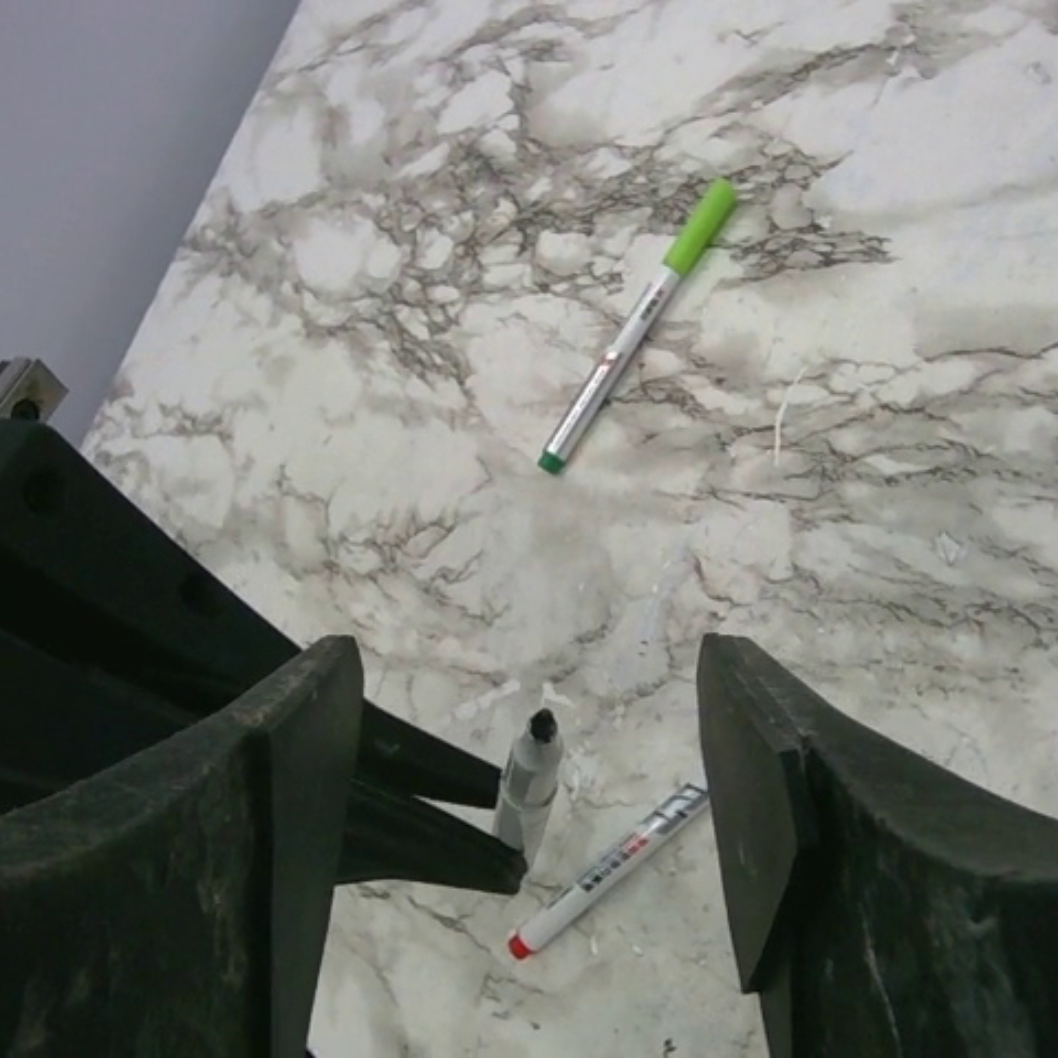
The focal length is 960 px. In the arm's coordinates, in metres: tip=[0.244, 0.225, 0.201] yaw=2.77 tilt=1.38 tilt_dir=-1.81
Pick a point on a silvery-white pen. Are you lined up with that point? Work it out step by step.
Silvery-white pen: pixel (525, 792)
Spot straight below the gripper: (900, 818)
Offset right in the image ~ -0.033 m
Offset up in the image ~ -0.011 m, ignoring height (the point only appears above the landing spot because of the viewpoint)
Image right, in the arm's axes = (cos(yaw), sin(yaw)) = (cos(2.77), sin(2.77)) = (-0.932, 0.363)
Image up, in the arm's axes = (-sin(yaw), cos(yaw)) = (-0.363, -0.932)
Move = offset right * image right + offset up * image up = -0.033 * (-0.932, 0.363) + (-0.011) * (-0.363, -0.932) = (0.035, -0.002) m
New position = tip + move = (0.244, 0.225) + (0.035, -0.002) = (0.279, 0.223) m
Length of the move = sqrt(0.035**2 + (-0.002)**2) = 0.035 m
Lined up (within 0.02 m)? 0.035 >= 0.02, so no
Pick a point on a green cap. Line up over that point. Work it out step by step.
Green cap: pixel (721, 199)
Spot straight below the gripper: (900, 818)
Offset right in the image ~ -0.027 m
Offset up in the image ~ 0.249 m
Image right, in the arm's axes = (cos(yaw), sin(yaw)) = (cos(2.77), sin(2.77)) = (-0.932, 0.363)
Image up, in the arm's axes = (-sin(yaw), cos(yaw)) = (-0.363, -0.932)
Move = offset right * image right + offset up * image up = -0.027 * (-0.932, 0.363) + 0.249 * (-0.363, -0.932) = (-0.065, -0.242) m
New position = tip + move = (0.244, 0.225) + (-0.065, -0.242) = (0.179, -0.017) m
Length of the move = sqrt((-0.065)**2 + (-0.242)**2) = 0.251 m
Lined up before moving (within 0.02 m)? 0.251 >= 0.02, so no
